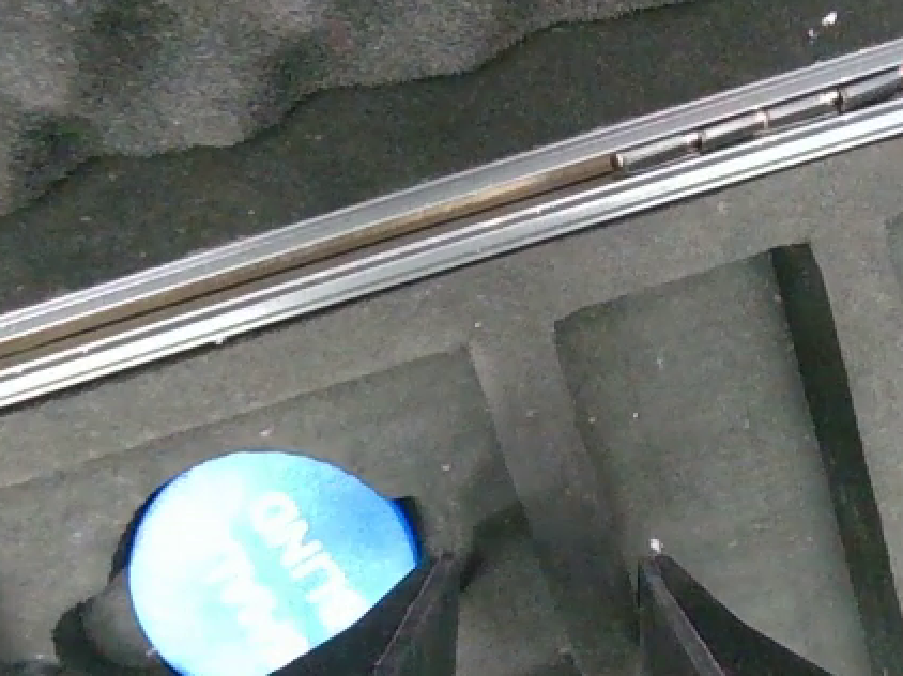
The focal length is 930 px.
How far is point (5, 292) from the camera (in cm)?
12.7
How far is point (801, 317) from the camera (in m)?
0.15
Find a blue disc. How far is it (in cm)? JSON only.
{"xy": [270, 552], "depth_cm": 15.2}
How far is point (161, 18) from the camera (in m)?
0.12
